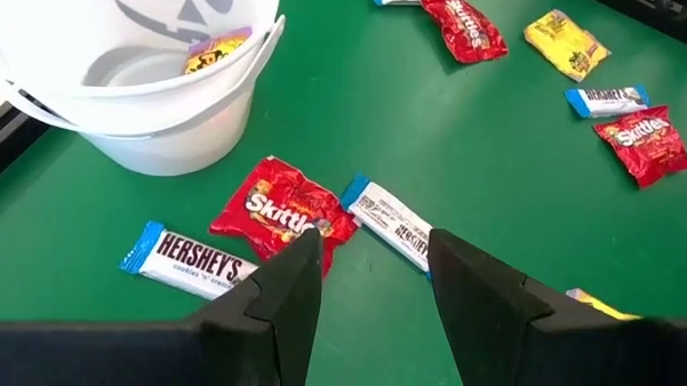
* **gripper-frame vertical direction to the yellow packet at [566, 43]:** up
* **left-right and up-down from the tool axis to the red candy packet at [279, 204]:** left 0.057 m / down 0.045 m
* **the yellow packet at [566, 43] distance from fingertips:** 0.389 m
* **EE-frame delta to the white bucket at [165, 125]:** left 0.095 m / up 0.022 m / forward 0.074 m
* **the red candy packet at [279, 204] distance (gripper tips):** 0.155 m
